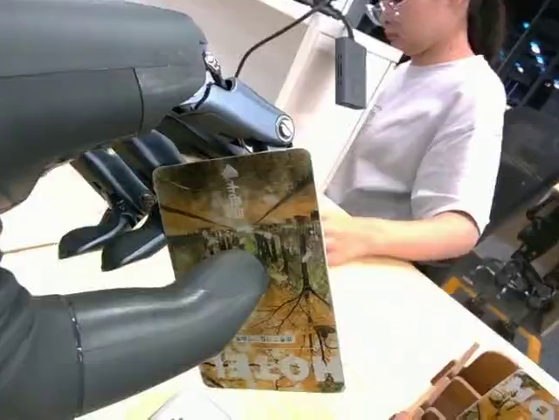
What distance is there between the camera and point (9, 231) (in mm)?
281

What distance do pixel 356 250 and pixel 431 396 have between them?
0.933ft

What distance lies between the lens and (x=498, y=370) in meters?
0.214

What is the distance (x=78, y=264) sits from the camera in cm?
28.9

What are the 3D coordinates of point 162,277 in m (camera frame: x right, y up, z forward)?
(-0.102, -0.059, 0.321)

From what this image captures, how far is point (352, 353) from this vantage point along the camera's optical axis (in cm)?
35.6

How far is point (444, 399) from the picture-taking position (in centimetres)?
20.4

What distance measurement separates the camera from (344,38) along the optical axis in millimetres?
371

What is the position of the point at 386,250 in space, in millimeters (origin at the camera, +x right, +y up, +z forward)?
(143, -55, 510)

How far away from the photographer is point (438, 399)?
0.203m

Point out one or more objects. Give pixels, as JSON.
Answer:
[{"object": "card", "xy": [272, 220]}]

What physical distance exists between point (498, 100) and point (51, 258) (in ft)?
2.171

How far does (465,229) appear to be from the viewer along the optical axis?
548 mm
